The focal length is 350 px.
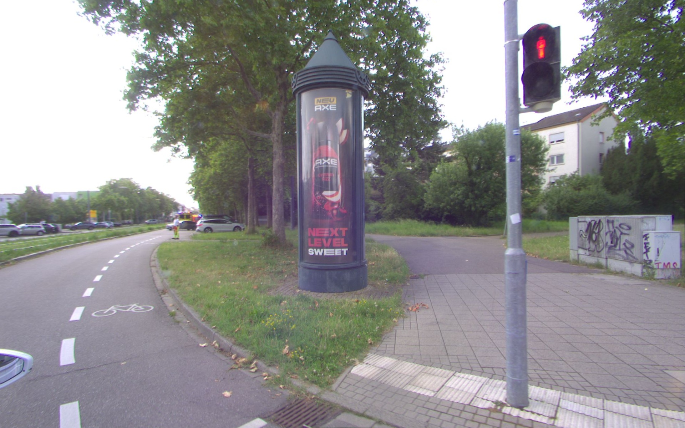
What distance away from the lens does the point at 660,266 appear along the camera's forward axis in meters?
8.03

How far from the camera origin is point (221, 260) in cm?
1137

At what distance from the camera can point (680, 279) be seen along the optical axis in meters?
7.46

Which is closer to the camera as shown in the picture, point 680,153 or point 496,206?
point 496,206

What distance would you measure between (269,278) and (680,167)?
44489 millimetres

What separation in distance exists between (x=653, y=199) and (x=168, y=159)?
5098cm

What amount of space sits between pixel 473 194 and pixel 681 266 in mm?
20036

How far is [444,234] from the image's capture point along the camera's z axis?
2378cm

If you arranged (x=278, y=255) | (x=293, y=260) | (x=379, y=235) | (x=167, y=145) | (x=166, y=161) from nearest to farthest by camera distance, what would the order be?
(x=293, y=260)
(x=278, y=255)
(x=167, y=145)
(x=166, y=161)
(x=379, y=235)

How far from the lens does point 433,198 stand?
2976 cm

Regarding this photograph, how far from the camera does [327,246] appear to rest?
7.11 m

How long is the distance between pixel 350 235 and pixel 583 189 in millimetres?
42679

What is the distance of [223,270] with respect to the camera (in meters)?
9.50

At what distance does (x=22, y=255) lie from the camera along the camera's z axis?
44.1 feet

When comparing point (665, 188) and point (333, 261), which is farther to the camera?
point (665, 188)

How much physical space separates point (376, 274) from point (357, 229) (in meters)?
2.52

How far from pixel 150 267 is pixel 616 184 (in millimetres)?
48400

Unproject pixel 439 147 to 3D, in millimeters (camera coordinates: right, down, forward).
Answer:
(12459, -9082, 45145)

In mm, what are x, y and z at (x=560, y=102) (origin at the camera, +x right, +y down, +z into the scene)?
(1685, -882, 2716)

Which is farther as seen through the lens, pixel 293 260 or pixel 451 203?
pixel 451 203

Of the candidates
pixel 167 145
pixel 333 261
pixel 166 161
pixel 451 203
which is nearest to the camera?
pixel 333 261

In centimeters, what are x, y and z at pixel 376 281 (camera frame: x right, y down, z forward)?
(82, 147, 873)

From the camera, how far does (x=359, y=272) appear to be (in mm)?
7228
